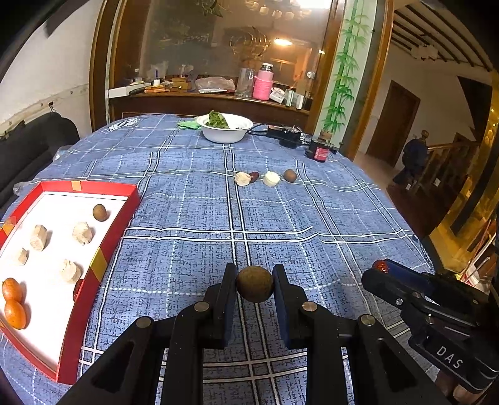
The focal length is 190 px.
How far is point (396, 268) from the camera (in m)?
0.12
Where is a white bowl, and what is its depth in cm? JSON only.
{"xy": [238, 124], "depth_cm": 50.0}
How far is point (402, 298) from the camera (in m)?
0.09
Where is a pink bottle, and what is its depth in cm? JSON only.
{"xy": [264, 82], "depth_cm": 68.6}
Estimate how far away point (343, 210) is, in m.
0.32
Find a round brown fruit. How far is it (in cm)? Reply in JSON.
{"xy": [253, 282], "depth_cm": 10.5}
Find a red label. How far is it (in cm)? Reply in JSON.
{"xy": [321, 154], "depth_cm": 47.8}
